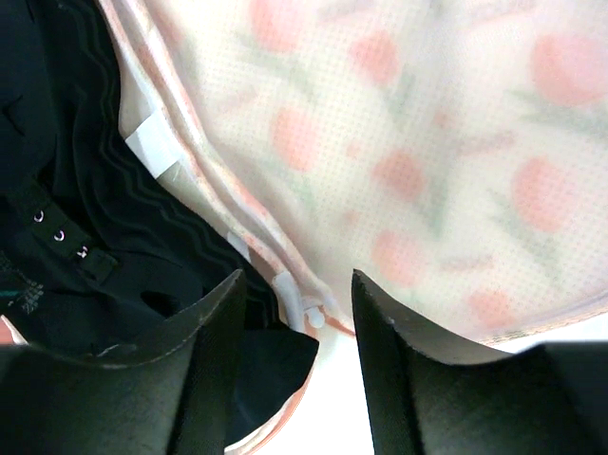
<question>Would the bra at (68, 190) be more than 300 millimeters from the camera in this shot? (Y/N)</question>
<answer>N</answer>
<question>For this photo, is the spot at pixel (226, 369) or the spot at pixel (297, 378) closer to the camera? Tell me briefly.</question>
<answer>the spot at pixel (226, 369)</answer>
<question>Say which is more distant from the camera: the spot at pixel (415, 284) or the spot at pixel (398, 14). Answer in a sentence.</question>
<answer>The farther one is the spot at pixel (415, 284).</answer>
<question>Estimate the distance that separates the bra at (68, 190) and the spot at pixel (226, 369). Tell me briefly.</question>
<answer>Around 139 millimeters.</answer>
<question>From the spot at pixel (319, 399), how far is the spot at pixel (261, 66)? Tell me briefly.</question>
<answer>Roughly 177 millimeters.</answer>
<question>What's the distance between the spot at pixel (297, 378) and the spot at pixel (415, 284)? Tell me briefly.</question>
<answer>Around 69 millimeters.</answer>
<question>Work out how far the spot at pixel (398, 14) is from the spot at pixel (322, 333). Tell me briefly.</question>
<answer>About 150 millimeters.</answer>
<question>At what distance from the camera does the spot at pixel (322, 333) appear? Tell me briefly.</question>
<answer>About 194 millimeters.</answer>
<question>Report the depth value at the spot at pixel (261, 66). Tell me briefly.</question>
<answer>Estimated at 164 millimeters.</answer>
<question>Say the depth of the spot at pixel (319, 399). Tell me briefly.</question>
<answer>Somewhere near 209 millimeters.</answer>
